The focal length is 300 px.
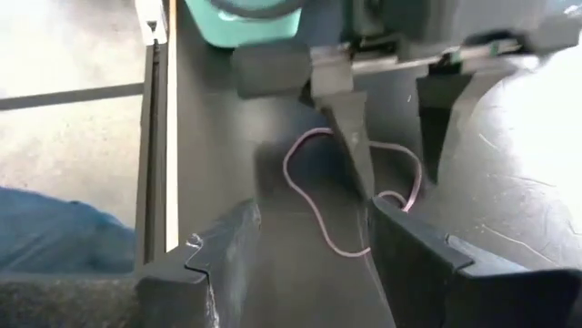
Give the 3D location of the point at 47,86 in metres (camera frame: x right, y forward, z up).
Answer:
(-0.983, 1.192, 0.316)

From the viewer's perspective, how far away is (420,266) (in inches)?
2.82

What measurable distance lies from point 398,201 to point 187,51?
0.721 ft

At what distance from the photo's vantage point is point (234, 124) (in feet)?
0.755

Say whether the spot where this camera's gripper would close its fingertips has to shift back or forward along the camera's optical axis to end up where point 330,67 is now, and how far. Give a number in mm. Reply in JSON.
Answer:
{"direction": "forward", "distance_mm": 41}

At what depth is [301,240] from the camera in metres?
0.187

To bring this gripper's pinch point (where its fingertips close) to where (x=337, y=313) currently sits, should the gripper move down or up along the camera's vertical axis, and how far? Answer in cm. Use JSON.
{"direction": "down", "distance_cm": 6.6}

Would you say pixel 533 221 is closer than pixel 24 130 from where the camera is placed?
Yes

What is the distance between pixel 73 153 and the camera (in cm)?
104.1

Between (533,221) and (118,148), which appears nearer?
(533,221)

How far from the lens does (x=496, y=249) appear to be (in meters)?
0.185

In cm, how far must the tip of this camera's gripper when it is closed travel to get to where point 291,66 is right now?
7.3

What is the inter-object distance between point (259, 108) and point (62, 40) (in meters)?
1.560

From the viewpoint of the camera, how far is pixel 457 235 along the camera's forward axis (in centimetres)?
18.9

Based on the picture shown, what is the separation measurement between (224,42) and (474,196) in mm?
231

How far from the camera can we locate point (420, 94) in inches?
7.98

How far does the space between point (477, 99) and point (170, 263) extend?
0.590 feet

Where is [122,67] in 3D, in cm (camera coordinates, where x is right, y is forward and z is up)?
(-70.8, 124.3, 40.5)

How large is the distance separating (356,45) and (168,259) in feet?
0.469

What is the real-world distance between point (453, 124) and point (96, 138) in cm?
120.2

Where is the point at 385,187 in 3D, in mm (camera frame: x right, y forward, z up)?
(65, 205, -16)

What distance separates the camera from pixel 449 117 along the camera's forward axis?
6.96 inches

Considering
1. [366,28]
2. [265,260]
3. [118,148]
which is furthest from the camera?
[118,148]

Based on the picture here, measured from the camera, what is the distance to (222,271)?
0.066 metres

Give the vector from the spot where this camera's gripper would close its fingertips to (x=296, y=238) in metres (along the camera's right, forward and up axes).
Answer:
(-0.007, 0.079, -0.028)

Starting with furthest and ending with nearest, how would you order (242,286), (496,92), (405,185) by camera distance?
(496,92) > (405,185) > (242,286)

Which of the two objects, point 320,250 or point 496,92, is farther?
point 496,92
